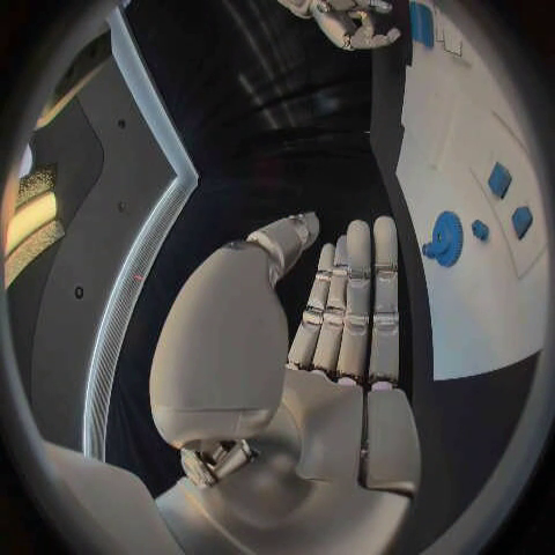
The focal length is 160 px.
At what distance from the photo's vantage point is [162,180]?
1.107 m

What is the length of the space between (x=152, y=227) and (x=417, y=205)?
1607 mm

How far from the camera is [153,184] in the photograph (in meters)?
1.048

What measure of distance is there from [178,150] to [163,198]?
45.4 centimetres

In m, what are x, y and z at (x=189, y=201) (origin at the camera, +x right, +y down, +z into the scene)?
(-0.852, -0.558, 1.250)

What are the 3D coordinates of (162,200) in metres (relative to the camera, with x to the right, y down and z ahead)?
(-1.053, -0.542, 1.099)

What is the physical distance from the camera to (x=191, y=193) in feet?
4.275

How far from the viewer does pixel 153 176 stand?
1040 millimetres

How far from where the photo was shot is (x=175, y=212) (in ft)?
3.899

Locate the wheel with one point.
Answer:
(448, 239)

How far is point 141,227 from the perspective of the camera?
0.991 metres

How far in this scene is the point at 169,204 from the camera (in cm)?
114.8

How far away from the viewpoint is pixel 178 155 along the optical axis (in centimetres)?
118.7
